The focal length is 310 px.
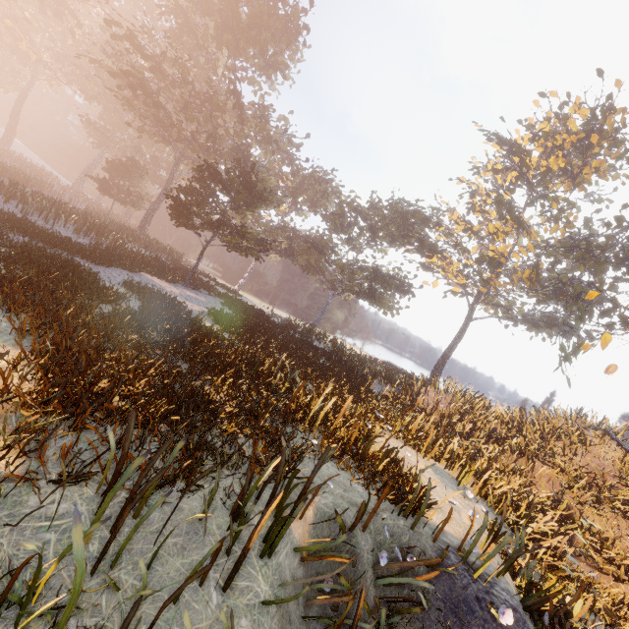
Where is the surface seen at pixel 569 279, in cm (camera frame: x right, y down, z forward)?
(2130, -291, 2627)

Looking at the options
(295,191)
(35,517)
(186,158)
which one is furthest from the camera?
(295,191)

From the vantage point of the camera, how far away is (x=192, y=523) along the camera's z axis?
3805mm

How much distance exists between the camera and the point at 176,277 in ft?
64.6

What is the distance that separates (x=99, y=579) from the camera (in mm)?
2787

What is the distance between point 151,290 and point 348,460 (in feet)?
34.9

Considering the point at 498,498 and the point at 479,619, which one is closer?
the point at 479,619

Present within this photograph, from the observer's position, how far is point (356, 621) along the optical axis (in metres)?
3.85

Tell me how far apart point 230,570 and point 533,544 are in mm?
9088

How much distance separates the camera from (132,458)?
158 inches

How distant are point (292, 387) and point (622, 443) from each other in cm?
1679

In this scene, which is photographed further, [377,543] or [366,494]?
[366,494]

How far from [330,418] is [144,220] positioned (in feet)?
106

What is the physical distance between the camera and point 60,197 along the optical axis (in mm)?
35938

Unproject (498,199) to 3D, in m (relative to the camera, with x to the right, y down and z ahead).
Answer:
(15.51, -9.72, 26.47)

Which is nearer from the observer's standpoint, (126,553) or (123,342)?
(126,553)

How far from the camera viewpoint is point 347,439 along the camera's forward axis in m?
7.81

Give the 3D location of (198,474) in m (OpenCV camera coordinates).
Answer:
(-1.72, 2.36, 4.64)

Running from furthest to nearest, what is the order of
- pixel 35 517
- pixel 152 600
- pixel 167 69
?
pixel 167 69
pixel 35 517
pixel 152 600

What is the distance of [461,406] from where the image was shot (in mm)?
17469

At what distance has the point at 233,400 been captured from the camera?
23.6 ft

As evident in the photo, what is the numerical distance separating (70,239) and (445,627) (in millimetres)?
18922

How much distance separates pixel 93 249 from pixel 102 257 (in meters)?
2.05
